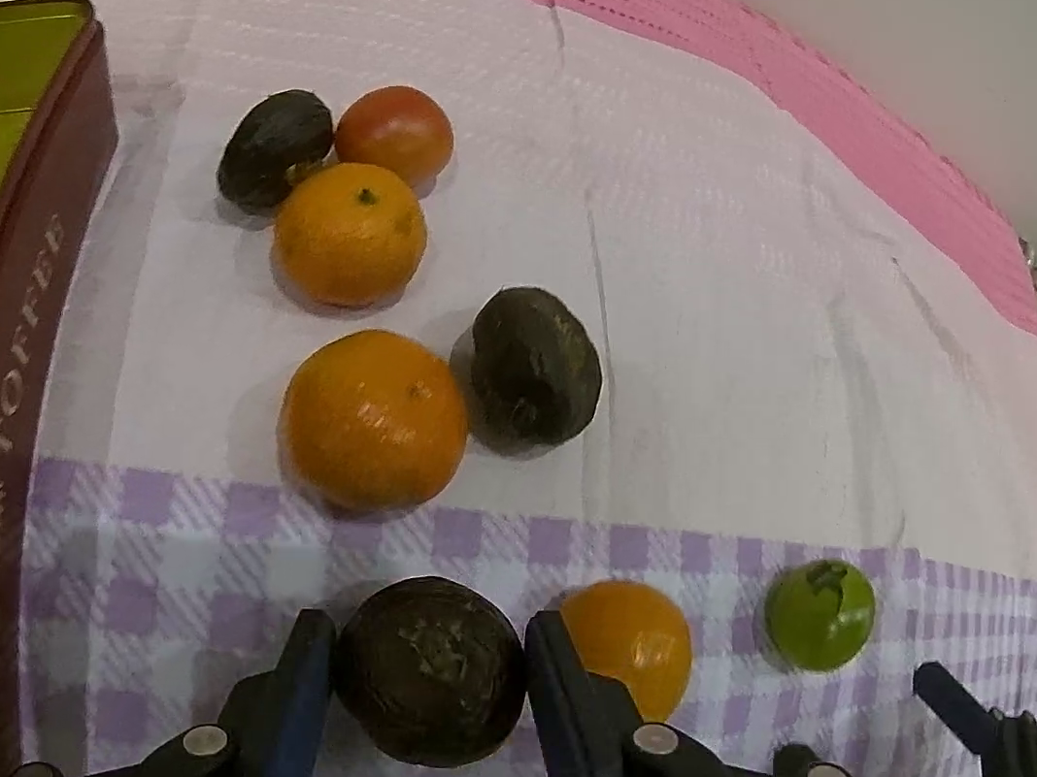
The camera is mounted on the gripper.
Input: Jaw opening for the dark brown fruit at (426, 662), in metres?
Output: It measures about 0.036 m.
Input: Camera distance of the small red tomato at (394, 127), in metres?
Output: The depth is 0.139 m.
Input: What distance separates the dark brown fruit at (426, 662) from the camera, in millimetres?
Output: Estimated at 108 mm.
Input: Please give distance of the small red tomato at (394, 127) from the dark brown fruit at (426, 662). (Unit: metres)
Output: It's about 0.131 m.
